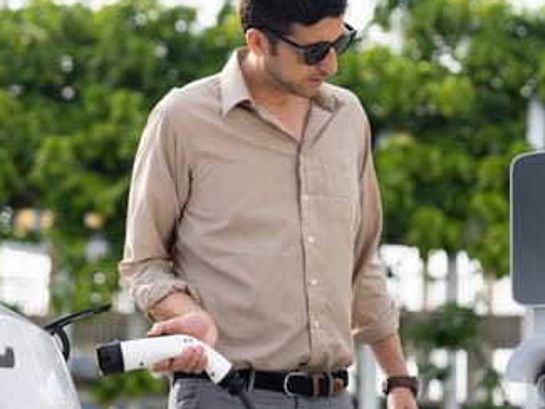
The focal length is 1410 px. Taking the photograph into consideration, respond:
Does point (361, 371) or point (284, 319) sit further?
point (361, 371)

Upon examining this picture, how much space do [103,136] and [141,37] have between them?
613mm

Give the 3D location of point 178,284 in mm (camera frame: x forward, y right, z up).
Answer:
(2358, -157, -133)

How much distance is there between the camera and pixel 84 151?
280 inches

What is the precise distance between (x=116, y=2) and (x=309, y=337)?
5173mm

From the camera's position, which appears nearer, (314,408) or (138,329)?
(314,408)

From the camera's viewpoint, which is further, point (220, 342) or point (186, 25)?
point (186, 25)

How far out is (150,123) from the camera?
2.52 metres

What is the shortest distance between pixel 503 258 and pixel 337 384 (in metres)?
3.91

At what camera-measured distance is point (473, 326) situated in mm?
6491

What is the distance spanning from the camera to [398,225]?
21.5 ft

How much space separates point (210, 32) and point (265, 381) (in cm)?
491

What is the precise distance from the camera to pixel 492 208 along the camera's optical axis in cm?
636

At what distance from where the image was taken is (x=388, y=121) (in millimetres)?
6791

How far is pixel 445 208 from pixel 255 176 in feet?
13.6

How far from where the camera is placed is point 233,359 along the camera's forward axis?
7.79ft

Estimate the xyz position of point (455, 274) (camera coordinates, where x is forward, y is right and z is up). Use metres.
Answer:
(6.57, 0.85, -0.32)

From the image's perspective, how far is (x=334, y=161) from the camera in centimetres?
255

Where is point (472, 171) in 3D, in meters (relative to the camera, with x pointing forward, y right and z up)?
(6.53, 0.92, 0.15)

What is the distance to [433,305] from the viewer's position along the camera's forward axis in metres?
6.65

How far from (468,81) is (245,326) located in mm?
4392
